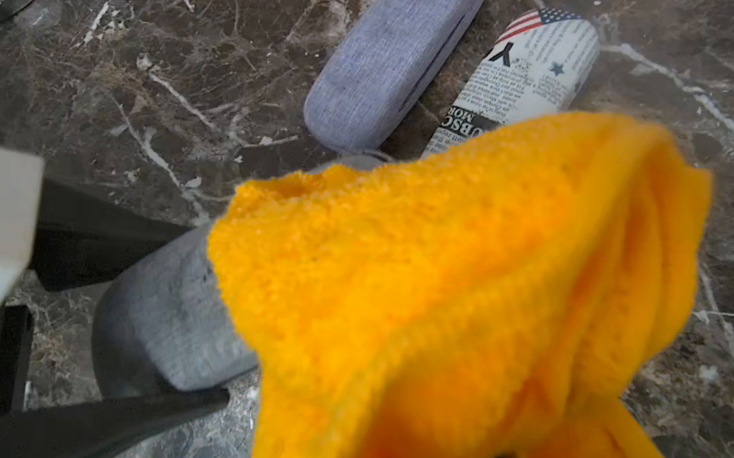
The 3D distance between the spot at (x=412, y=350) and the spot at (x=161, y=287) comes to 6 inches.
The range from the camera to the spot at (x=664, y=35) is 10 inches.
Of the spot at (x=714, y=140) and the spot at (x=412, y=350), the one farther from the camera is the spot at (x=714, y=140).
